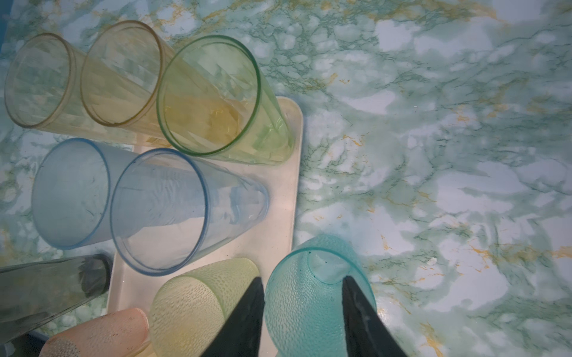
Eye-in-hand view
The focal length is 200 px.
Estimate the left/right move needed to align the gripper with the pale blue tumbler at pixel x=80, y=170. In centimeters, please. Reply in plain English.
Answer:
Measured sideways from the fingers, the position of the pale blue tumbler at pixel x=80, y=170 is 19.0 cm to the left.
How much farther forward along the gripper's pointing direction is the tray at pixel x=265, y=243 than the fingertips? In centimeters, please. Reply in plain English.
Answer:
Depth-wise, along the approach, the tray at pixel x=265, y=243 lies in front of the fingers by 13.6 cm.
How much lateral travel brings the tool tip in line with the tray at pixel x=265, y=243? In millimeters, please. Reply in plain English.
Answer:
To be in line with the tray at pixel x=265, y=243, the fingertips should slide 43 mm to the left.
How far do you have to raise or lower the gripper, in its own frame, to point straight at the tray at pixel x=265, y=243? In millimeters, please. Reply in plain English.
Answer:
In the tool frame, the vertical correction needed to align with the tray at pixel x=265, y=243 is 107 mm down.
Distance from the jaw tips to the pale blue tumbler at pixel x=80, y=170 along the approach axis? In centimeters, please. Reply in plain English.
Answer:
The along-axis distance from the fingertips to the pale blue tumbler at pixel x=80, y=170 works out to 9.3 cm.
